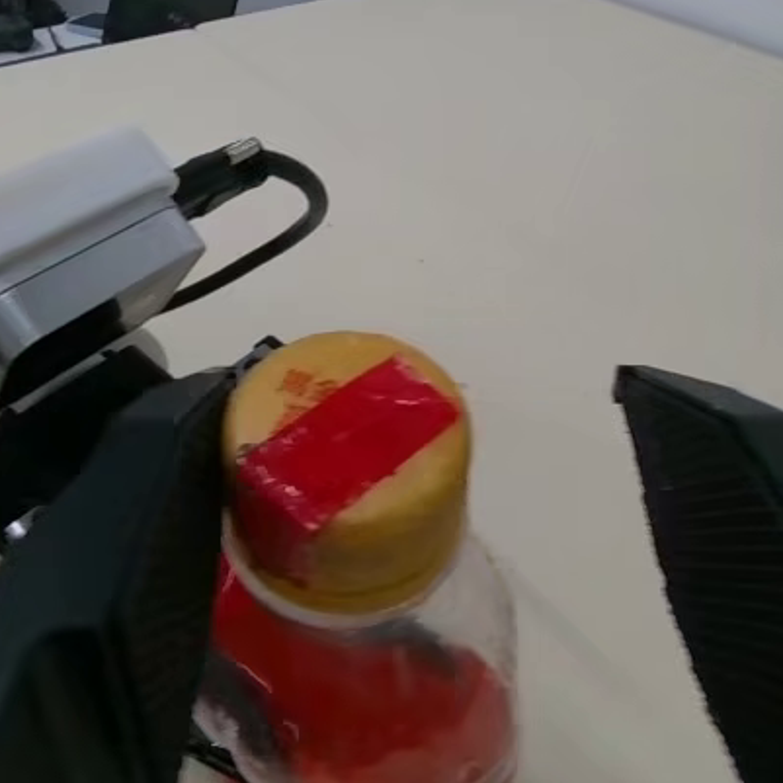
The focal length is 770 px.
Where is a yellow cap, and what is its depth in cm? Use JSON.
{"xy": [381, 541], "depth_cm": 8.0}
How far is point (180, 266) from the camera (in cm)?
13.7
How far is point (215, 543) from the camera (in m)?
0.088
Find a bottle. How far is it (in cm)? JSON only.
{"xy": [358, 670], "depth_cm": 10.7}
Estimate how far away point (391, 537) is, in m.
0.080
